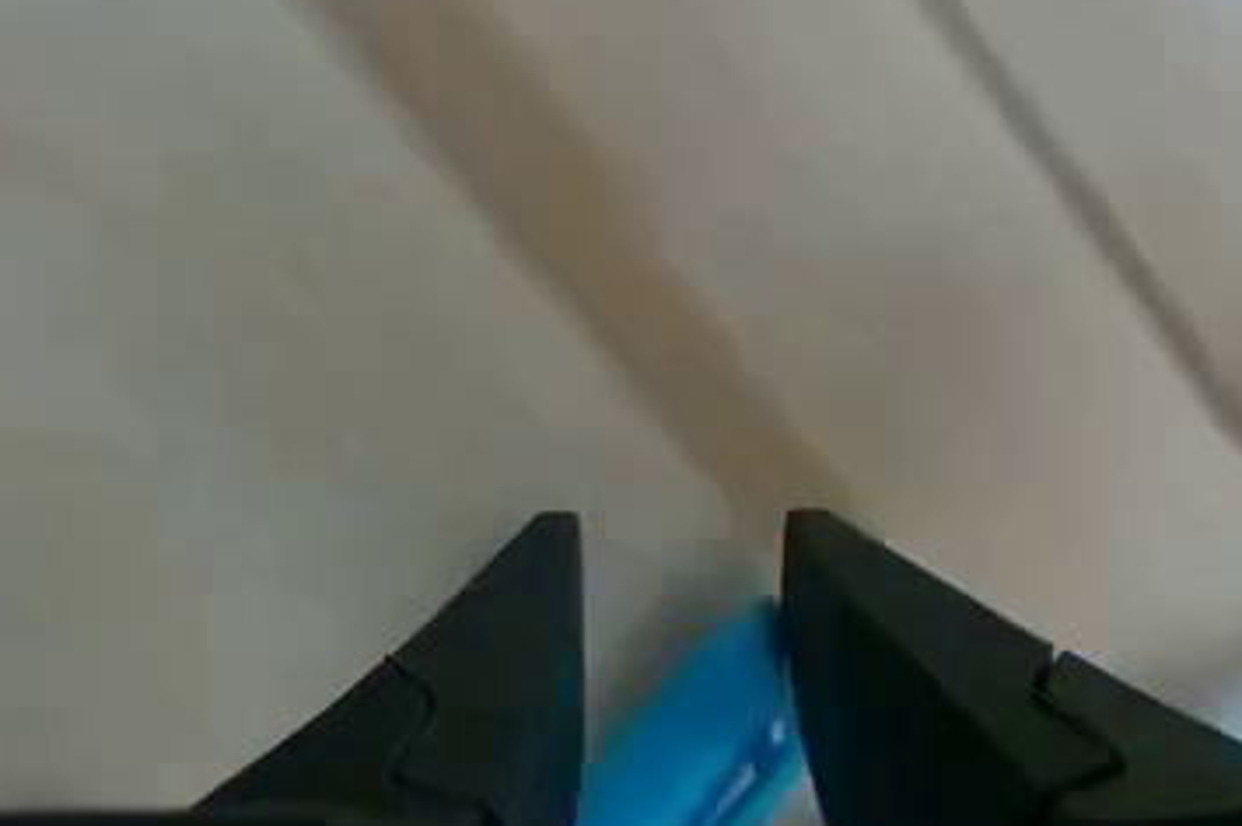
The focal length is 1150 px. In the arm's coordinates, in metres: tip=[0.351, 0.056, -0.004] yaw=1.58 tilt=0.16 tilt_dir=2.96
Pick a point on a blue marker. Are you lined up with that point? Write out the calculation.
Blue marker: at (676, 771)
Where the gripper would land: (703, 553)
Offset right in the image: about -0.003 m
Offset up in the image: about -0.021 m
Image right, in the arm's axes = (cos(yaw), sin(yaw)) = (cos(1.58), sin(1.58)) = (-0.009, 1.000)
Image up, in the arm's axes = (-sin(yaw), cos(yaw)) = (-1.000, -0.009)
Move = offset right * image right + offset up * image up = -0.003 * (-0.009, 1.000) + (-0.021) * (-1.000, -0.009) = (0.021, -0.003) m
Target = tip + move = (0.351, 0.056) + (0.021, -0.003) = (0.372, 0.053) m
Distance to move = sqrt(0.021^2 + (-0.003)^2) = 0.021 m
Lined up (within 0.02 m)? 0.021 >= 0.02, so no
